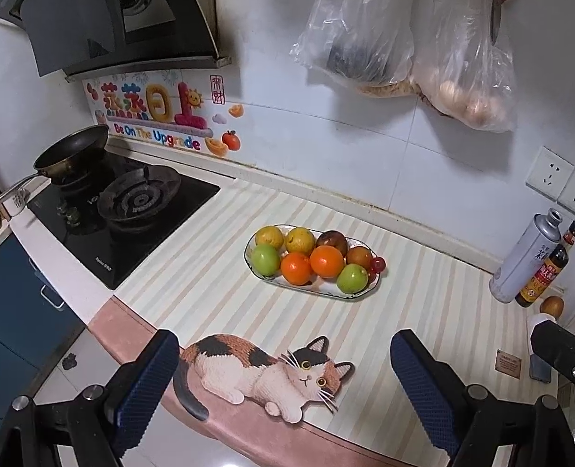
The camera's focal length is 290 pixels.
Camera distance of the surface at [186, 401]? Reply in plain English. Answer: Along the camera's viewing axis, the surface at [186, 401] is 39.3 centimeters out.
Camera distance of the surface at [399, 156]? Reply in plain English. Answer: Along the camera's viewing axis, the surface at [399, 156] is 56.0 centimeters out.
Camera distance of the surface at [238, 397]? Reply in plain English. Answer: Along the camera's viewing axis, the surface at [238, 397] is 40.4 centimeters out.
